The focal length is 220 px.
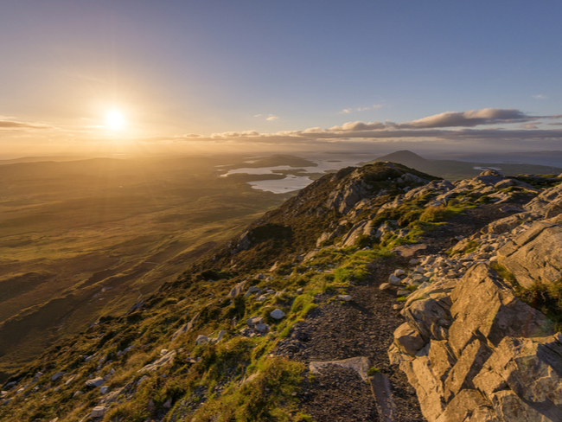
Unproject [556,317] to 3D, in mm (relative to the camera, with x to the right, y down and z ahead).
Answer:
(7479, 2900, 6078)

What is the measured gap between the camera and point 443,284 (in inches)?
402

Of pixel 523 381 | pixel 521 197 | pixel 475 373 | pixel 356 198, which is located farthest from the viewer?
pixel 356 198

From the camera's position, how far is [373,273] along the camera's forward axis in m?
15.3

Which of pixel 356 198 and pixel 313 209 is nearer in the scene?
pixel 356 198

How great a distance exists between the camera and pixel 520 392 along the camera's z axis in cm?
525

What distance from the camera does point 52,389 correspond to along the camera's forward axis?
17250 mm

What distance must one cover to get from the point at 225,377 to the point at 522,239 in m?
13.4

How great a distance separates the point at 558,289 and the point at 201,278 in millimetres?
34817

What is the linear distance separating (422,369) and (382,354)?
5.05 feet

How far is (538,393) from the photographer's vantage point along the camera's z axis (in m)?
5.08

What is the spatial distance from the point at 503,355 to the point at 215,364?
1050cm

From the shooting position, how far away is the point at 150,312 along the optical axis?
26.2 m

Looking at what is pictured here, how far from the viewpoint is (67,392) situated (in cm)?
1516

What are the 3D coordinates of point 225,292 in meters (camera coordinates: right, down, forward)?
(-5.98, 8.76, 23.98)

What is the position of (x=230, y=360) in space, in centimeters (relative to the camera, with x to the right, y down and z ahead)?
(-237, 699, 1049)

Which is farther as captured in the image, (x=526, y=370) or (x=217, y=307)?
(x=217, y=307)

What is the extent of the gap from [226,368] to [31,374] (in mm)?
27297

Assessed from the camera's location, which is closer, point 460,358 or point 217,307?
point 460,358

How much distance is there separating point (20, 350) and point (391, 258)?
259ft

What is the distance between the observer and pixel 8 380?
75.8ft

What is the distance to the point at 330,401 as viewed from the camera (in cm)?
733

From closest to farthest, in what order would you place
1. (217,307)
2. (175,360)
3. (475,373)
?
(475,373)
(175,360)
(217,307)
